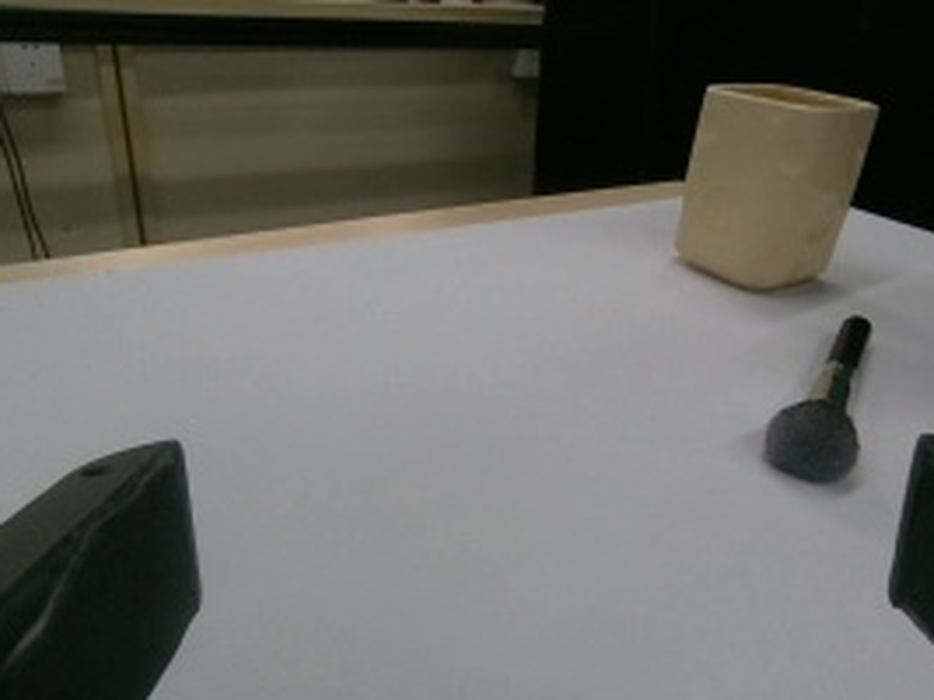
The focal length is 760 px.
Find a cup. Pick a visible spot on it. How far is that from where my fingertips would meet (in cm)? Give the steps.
Where the fingertips would meet: at (534, 470), depth ~ 11.4 cm
Cup: at (781, 148), depth ~ 42.1 cm
Ahead = object depth - fingertip depth = 42.1 - 11.4 = 30.7 cm
Right of the fingertips ~ 16.4 cm
Down from the fingertips ~ -15.9 cm
Distance = sqrt(ahead**2 + right**2 + down**2) = sqrt(30.7**2 + 16.4**2 + (-15.9)**2) = 38.3 cm
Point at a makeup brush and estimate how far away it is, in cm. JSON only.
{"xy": [809, 449], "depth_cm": 28.9}
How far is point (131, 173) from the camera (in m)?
1.410
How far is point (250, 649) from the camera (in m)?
0.205
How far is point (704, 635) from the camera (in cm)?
22.3
